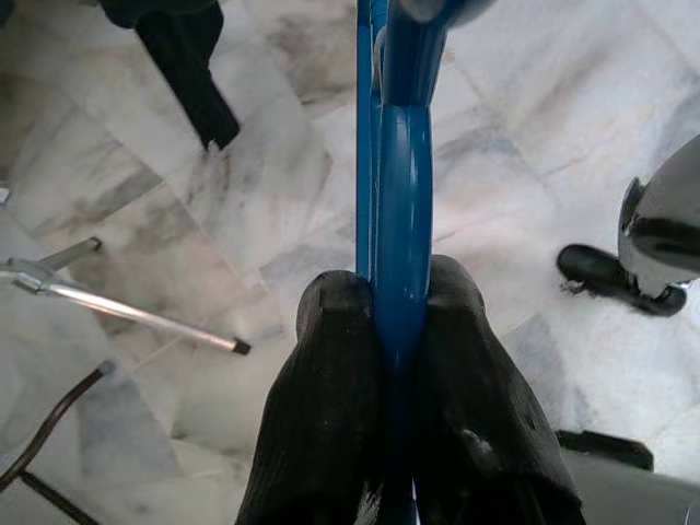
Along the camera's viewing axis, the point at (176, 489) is 85cm out.
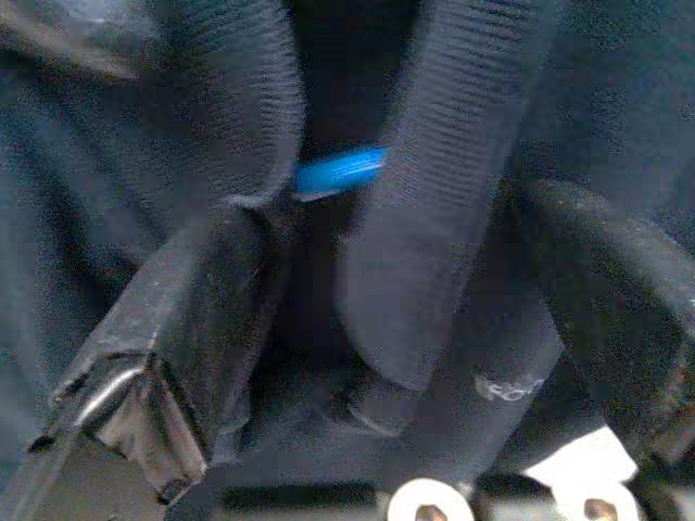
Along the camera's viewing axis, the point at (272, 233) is 10cm out.
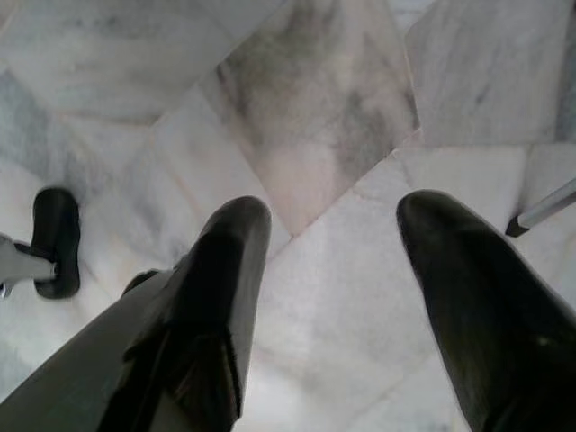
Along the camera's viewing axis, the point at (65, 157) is 62cm out.
